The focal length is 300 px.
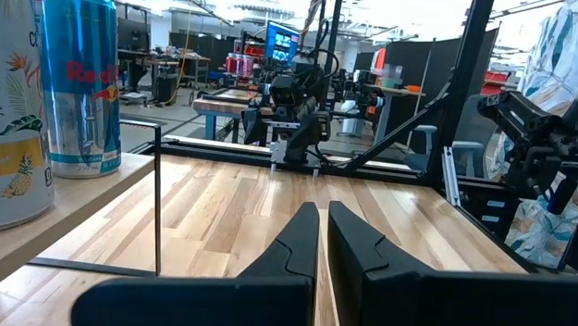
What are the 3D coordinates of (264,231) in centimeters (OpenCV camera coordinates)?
(-4.0, 11.0, 47.8)

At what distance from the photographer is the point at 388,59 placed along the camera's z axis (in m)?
4.275

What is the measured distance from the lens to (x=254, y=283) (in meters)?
0.035

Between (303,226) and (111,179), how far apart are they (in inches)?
8.77

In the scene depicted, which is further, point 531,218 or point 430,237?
point 531,218

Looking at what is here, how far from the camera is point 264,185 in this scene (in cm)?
66.0

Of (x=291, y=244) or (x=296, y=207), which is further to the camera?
(x=296, y=207)

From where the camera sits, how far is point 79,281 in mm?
333

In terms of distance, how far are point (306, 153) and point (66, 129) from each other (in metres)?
0.638

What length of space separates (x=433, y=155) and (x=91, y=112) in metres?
0.760

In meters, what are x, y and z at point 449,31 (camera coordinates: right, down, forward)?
(2.179, -1.784, 4.010)

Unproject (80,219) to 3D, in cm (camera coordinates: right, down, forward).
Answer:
(-14.1, 3.9, 20.2)

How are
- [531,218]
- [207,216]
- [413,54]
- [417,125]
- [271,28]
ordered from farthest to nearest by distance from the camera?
1. [413,54]
2. [271,28]
3. [531,218]
4. [417,125]
5. [207,216]

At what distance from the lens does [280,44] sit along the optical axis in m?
3.388

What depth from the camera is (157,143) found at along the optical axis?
30.3 centimetres

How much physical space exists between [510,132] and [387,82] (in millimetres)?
3400

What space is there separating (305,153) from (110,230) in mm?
500

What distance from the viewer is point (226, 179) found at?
0.670 metres

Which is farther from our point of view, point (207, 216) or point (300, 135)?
point (300, 135)

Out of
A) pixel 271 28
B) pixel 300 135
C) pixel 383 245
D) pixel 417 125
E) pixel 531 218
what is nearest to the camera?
pixel 383 245

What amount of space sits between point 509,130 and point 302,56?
0.631 metres

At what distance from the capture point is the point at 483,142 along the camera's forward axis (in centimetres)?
229.9

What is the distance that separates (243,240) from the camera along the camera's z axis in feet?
1.471
